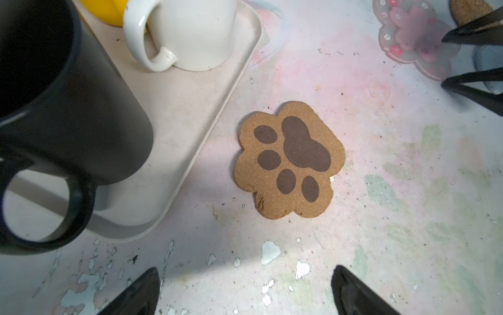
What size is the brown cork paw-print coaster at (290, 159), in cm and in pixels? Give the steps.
True span: about 12.0 cm
Edge pixels: (250, 116), (326, 208)
Span in the image = sqrt((326 - 250)^2 + (208 - 116)^2) = 119 px
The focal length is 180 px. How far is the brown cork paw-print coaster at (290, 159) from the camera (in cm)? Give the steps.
Depth = focal length * true span / span in the image = 180 * 12.0 / 119 = 18.2 cm
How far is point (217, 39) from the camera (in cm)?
15.7
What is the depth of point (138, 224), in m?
0.151
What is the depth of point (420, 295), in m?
0.186
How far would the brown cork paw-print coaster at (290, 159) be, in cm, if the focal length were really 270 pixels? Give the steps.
Depth = focal length * true span / span in the image = 270 * 12.0 / 119 = 27.2 cm
